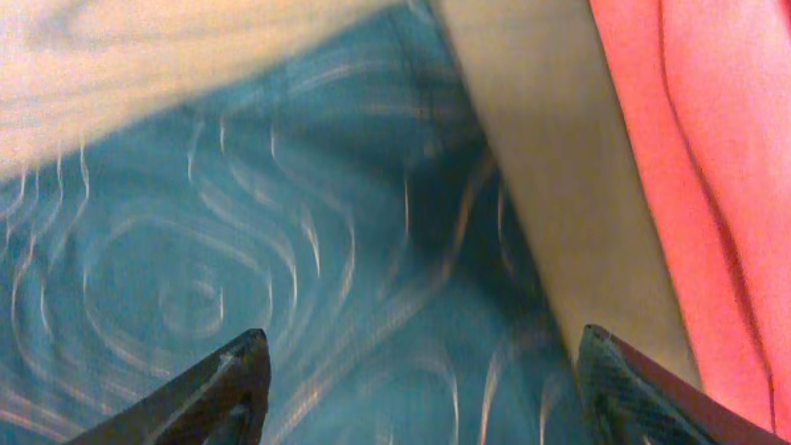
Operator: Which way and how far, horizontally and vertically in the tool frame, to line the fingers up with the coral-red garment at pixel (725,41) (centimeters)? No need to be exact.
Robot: 11 cm right, then 6 cm up
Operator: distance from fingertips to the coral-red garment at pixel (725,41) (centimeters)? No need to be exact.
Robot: roughly 15 cm
